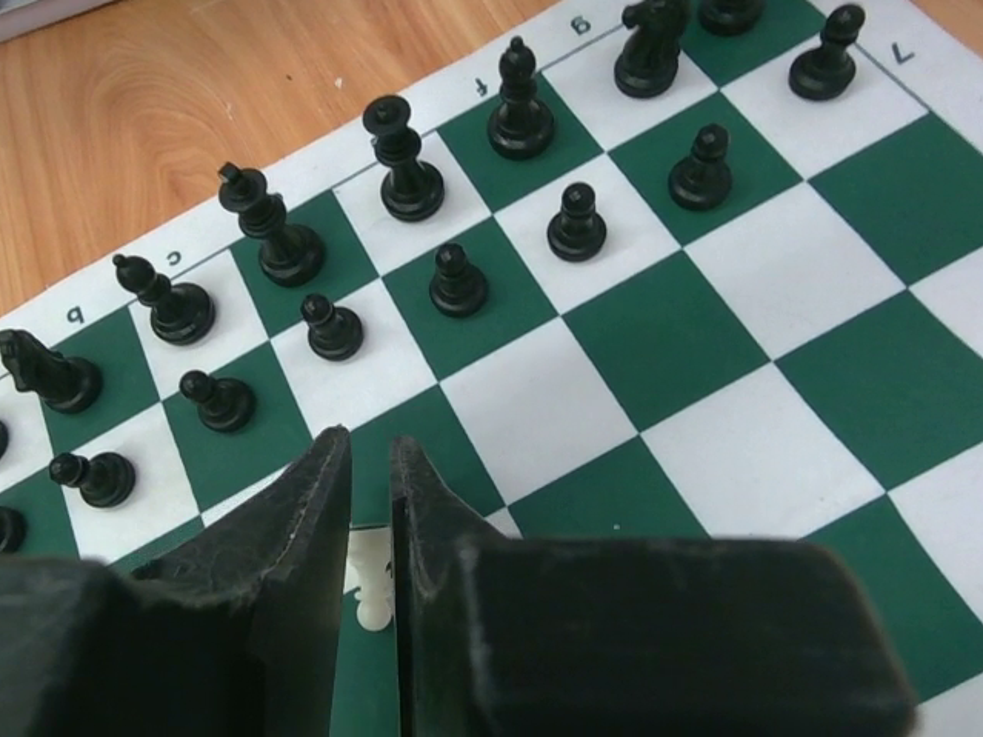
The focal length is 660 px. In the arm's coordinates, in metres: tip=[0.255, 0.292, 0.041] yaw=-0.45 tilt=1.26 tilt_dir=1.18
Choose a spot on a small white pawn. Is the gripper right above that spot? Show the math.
Small white pawn: at (371, 539)
Going straight down, the gripper lands at: (392, 470)
Gap right in the picture ≈ -0.006 m
Gap up in the picture ≈ -0.018 m
Picture right, in the arm's axes = (cos(yaw), sin(yaw)) = (cos(-0.45), sin(-0.45)) = (0.900, -0.435)
Picture up, in the arm's axes = (-sin(yaw), cos(yaw)) = (0.435, 0.900)
Move = gap right × picture right + gap up × picture up = -0.006 × (0.900, -0.435) + (-0.018) × (0.435, 0.900) = (-0.013, -0.014) m
Goal = tip + move = (0.255, 0.292) + (-0.013, -0.014) = (0.242, 0.278) m
Distance to move = √((-0.013)² + (-0.014)²) = 0.019 m
Lined up (within 0.02 m)? 0.019 < 0.02, so yes
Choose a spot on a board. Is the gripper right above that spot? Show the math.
Board: at (769, 376)
Going straight down, the gripper lands at: (392, 470)
Gap right in the picture ≈ 0.094 m
Gap up in the picture ≈ 0.018 m
Picture right, in the arm's axes = (cos(yaw), sin(yaw)) = (cos(-0.45), sin(-0.45)) = (0.900, -0.435)
Picture up, in the arm's axes = (-sin(yaw), cos(yaw)) = (0.435, 0.900)
Move = gap right × picture right + gap up × picture up = 0.094 × (0.900, -0.435) + 0.018 × (0.435, 0.900) = (0.092, -0.025) m
Goal = tip + move = (0.255, 0.292) + (0.092, -0.025) = (0.347, 0.267) m
Distance to move = √(0.092² + (-0.025)²) = 0.095 m
Lined up (within 0.02 m)? 0.095 ≥ 0.02, so no
